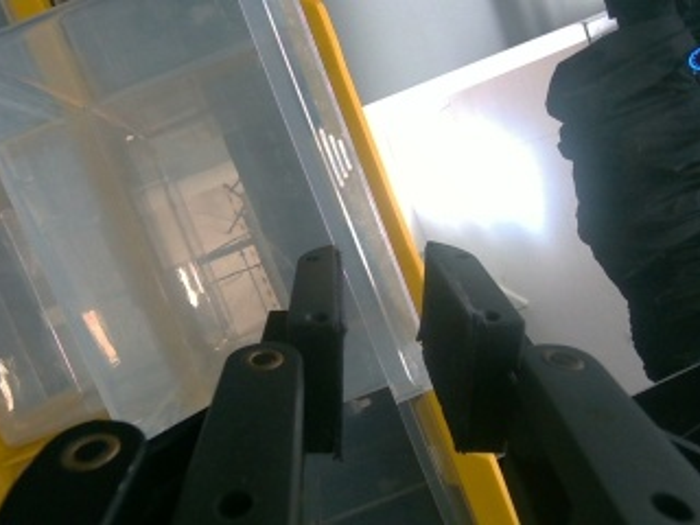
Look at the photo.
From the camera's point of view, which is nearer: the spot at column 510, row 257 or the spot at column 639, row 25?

spot at column 639, row 25

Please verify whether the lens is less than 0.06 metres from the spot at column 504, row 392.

no

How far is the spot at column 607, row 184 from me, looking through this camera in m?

1.42

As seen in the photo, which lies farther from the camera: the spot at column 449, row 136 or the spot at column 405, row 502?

spot at column 449, row 136

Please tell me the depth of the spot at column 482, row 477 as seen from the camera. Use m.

0.19

